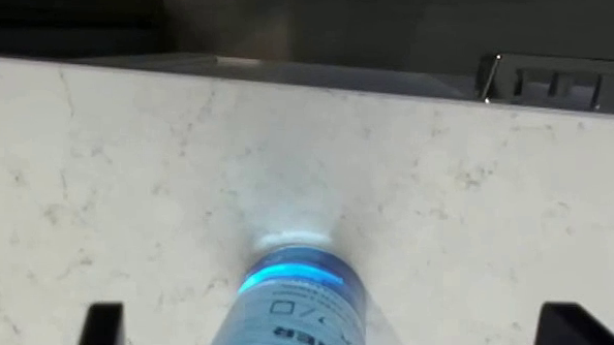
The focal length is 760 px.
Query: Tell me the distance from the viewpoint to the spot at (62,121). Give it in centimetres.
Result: 28.3 centimetres.
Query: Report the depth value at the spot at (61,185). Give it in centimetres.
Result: Around 28.7 centimetres.
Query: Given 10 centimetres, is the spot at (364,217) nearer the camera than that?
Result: No
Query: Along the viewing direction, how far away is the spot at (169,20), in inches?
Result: Somewhere near 49.9 inches.
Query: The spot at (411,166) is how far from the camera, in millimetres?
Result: 280 millimetres or so.
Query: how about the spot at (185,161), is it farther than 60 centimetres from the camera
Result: No
